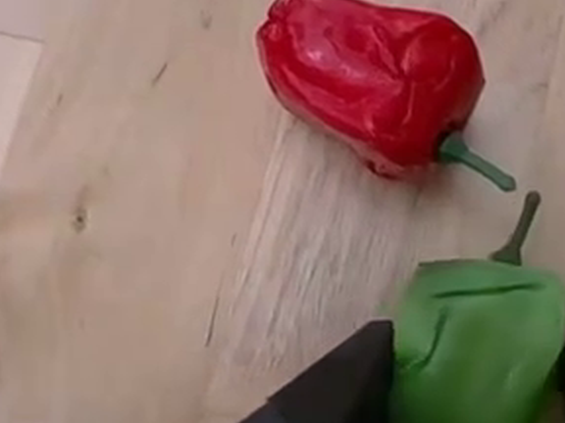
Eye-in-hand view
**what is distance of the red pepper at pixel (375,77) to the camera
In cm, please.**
about 9.0cm

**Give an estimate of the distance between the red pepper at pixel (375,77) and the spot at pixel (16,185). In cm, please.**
about 7.1cm

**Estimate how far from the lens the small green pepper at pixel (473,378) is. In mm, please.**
about 85mm

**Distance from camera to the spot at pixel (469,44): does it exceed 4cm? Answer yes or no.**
yes

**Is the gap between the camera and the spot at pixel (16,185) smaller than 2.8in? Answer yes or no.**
no

